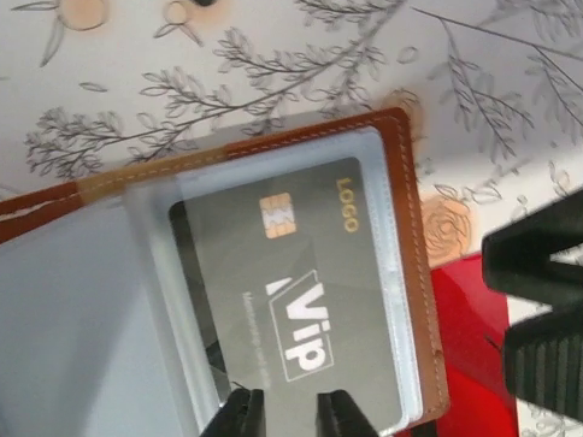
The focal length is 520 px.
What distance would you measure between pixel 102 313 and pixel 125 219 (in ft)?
0.078

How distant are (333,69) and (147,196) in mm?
63

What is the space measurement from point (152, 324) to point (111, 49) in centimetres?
6.9

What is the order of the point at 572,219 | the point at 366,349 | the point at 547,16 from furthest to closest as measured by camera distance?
the point at 547,16, the point at 366,349, the point at 572,219

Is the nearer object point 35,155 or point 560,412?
point 560,412

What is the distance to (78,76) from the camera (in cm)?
12.5

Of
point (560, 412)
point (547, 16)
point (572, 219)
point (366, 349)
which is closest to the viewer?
point (560, 412)

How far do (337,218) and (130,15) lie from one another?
74 mm

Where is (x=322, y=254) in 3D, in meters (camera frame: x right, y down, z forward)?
(0.008, 0.010, 0.145)

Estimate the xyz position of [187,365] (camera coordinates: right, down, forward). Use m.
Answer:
(-0.028, 0.040, 0.139)

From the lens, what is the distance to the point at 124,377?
13.0 cm

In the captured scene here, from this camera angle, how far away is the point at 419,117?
0.534 ft

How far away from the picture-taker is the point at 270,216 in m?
0.138

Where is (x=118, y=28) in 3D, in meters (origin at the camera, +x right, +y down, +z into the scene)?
(-0.042, -0.046, 0.126)

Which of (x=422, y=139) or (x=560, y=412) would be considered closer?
(x=560, y=412)

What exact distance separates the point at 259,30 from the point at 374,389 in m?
0.109

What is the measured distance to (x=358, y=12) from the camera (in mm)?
149

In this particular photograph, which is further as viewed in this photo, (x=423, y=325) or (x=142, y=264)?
(x=423, y=325)

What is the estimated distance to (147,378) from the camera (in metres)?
0.134

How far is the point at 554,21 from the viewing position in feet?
0.580

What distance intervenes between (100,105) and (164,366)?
0.069 metres

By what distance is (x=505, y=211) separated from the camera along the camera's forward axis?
0.595ft

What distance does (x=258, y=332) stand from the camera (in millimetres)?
142
